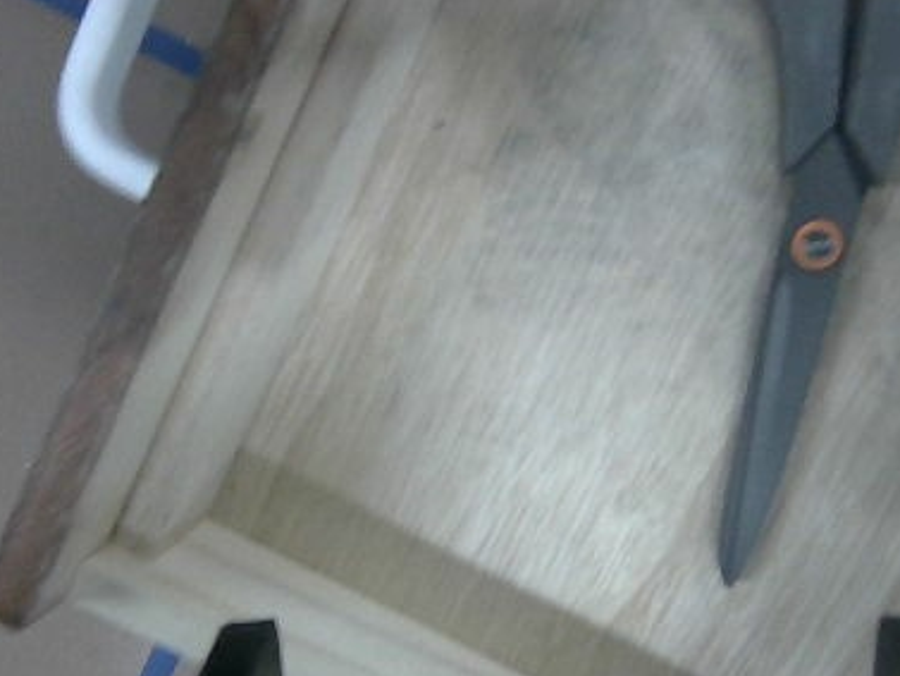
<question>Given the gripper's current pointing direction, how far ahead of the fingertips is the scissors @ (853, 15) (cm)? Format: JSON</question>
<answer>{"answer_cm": 10.8}</answer>
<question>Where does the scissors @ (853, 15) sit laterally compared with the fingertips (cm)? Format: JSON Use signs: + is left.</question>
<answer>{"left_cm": -6.3}</answer>
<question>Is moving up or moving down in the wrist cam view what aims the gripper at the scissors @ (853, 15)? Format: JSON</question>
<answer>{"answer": "up"}</answer>
